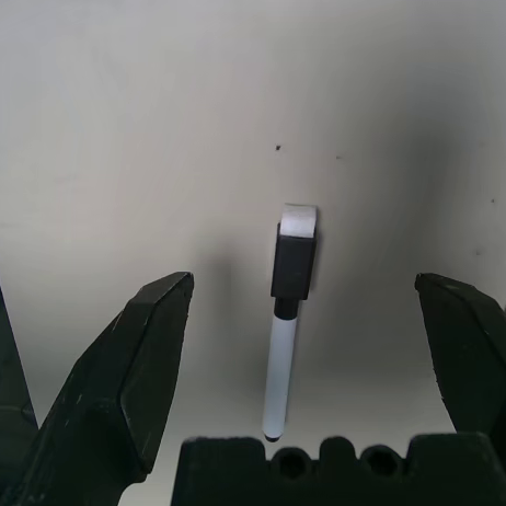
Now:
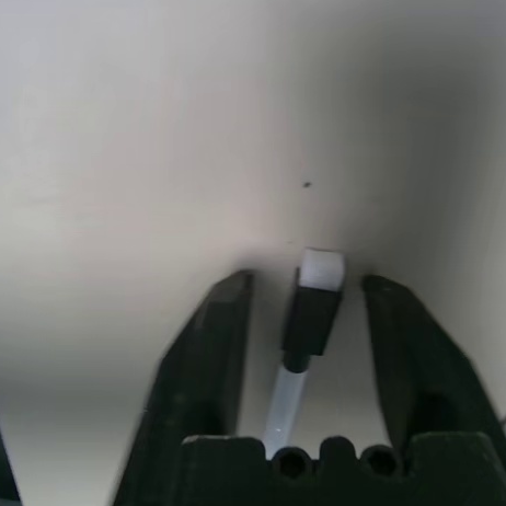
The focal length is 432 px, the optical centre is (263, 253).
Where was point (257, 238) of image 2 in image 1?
[243, 199]
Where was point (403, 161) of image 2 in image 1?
[357, 120]
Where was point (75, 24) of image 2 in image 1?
[84, 29]
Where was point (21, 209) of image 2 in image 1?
[45, 190]
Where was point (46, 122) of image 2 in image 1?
[64, 111]
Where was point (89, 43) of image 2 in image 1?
[96, 43]
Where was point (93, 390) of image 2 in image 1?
hidden
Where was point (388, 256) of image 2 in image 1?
[356, 207]
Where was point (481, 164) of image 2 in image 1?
[422, 118]
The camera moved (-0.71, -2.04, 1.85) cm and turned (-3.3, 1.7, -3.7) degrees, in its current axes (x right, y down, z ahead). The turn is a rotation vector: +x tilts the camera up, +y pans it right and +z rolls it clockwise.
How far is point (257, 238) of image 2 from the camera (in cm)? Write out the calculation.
In image 1: (243, 199)
Lens distortion: small
With the camera's turn undone = (243, 199) rotated by (3.3, -1.7, 3.7) degrees = (234, 172)
Parallax in y = 172 - 238 = -66 px
Pixels from centre = 172 - 253 = -81 px
Depth = (focal length * move down - pixels from centre * move ahead) / parallax = (432 * (-2.04) - (-81) * 1.85) / (-66) = (-881.28 - (-149.85)) / (-66) = -731.43 / (-66) = 11.1 cm
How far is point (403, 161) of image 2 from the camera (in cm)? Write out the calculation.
In image 1: (357, 120)
Lens distortion: small
With the camera's turn undone = (357, 120) rotated by (3.3, -1.7, 3.7) degrees = (355, 99)
Parallax in y = 99 - 161 = -62 px
Pixels from centre = 99 - 253 = -154 px
Depth = (focal length * move down - pixels from centre * move ahead) / parallax = (432 * (-2.04) - (-154) * 1.85) / (-62) = (-881.28 - (-284.9)) / (-62) = -596.38 / (-62) = 9.6 cm
